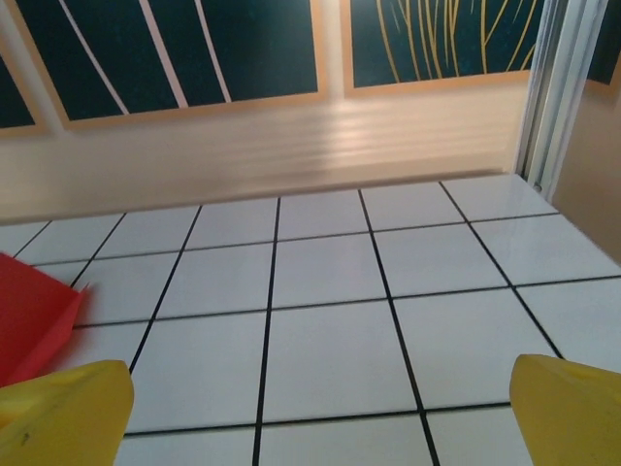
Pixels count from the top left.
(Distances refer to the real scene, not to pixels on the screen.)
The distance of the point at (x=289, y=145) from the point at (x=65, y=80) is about 271 millimetres.
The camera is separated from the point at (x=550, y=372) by 78 millimetres.
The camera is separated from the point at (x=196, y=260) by 386 millimetres.
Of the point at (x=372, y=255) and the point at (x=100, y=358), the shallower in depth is the point at (x=100, y=358).
